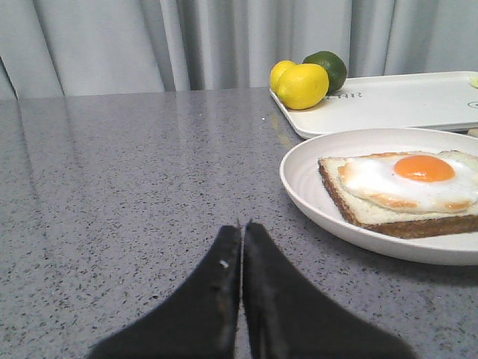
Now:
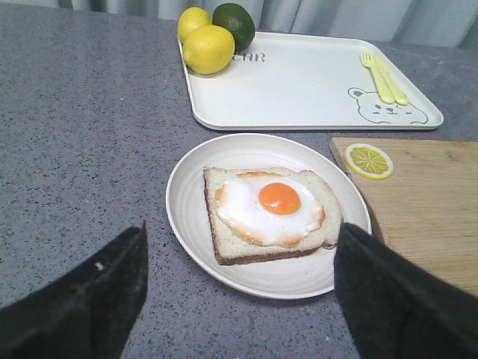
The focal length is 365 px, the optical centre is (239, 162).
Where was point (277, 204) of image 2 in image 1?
[422, 173]
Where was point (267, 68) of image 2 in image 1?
[367, 100]
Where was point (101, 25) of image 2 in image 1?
[200, 97]
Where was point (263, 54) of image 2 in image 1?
[359, 93]
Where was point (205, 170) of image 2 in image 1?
[320, 160]
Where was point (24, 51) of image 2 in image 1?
[136, 116]
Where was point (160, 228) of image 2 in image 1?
[278, 216]
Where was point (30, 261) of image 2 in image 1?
[137, 246]
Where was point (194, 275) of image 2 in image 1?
[330, 255]
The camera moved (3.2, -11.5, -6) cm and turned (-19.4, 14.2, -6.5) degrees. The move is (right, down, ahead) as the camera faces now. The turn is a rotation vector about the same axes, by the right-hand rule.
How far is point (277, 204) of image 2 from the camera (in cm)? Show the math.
In image 1: (422, 173)
Lens distortion: small
Corrected for the turn = (422, 173) rotated by (19.4, -14.2, 6.5) degrees = (328, 65)
Shift in y = 65 - 204 = -139 px
Pixels from centre = 65 - 162 = -97 px
Depth = (focal length · move down - pixels from centre · move ahead) / shift = (365 · (-11.5) - (-97) · (-6)) / (-139) = (-4197.5 - 582) / (-139) = -4779.5 / (-139) = 34.4 cm
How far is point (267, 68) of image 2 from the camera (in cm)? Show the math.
In image 1: (367, 100)
Lens distortion: small
Corrected for the turn = (367, 100) rotated by (19.4, -14.2, 6.5) degrees = (294, -21)
Shift in y = -21 - 68 = -89 px
Pixels from centre = -21 - 162 = -183 px
Depth = (focal length · move down - pixels from centre · move ahead) / shift = (365 · (-11.5) - (-183) · (-6)) / (-89) = (-4197.5 - 1098) / (-89) = -5295.5 / (-89) = 59.5 cm
